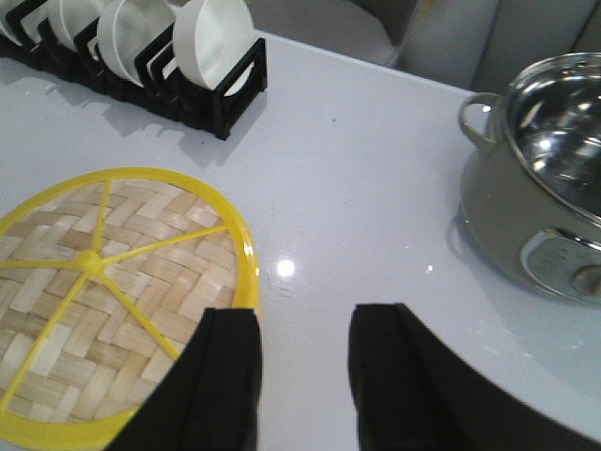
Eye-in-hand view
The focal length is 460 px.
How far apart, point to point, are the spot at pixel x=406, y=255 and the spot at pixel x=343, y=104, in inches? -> 9.9 inches
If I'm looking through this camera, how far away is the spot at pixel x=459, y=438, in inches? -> 2.7 inches
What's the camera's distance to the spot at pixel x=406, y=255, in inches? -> 20.4 inches
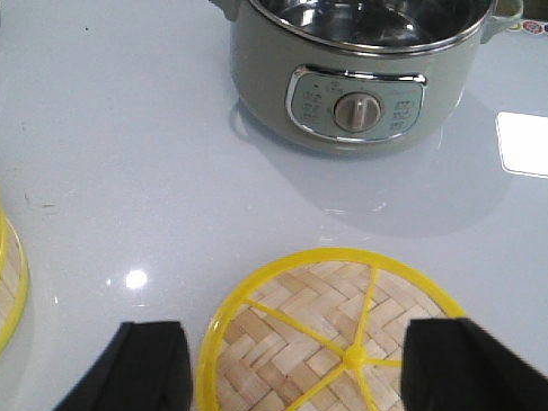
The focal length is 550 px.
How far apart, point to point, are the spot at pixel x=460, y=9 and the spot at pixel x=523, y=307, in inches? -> 11.3 inches
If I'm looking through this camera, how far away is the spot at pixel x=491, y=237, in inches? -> 20.5 inches
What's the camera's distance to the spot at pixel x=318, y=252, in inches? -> 18.8 inches
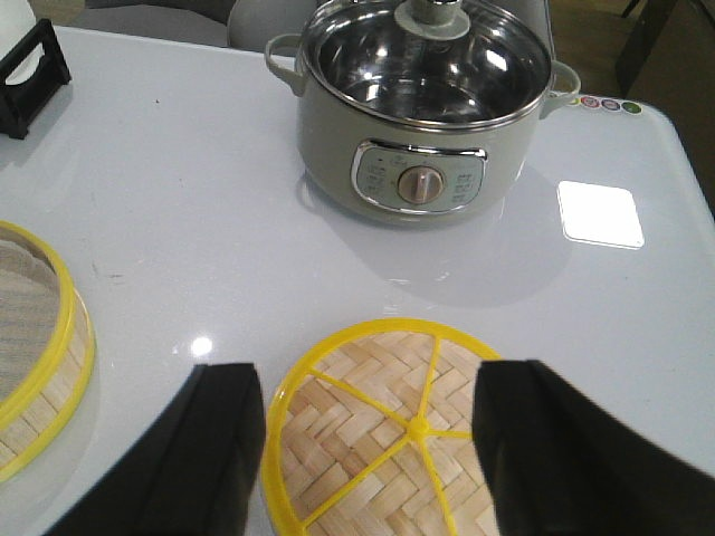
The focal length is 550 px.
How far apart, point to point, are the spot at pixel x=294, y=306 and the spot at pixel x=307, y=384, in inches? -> 3.6 inches
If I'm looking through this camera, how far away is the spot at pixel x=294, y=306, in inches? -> 19.9 inches
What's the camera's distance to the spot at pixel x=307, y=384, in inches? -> 17.0 inches
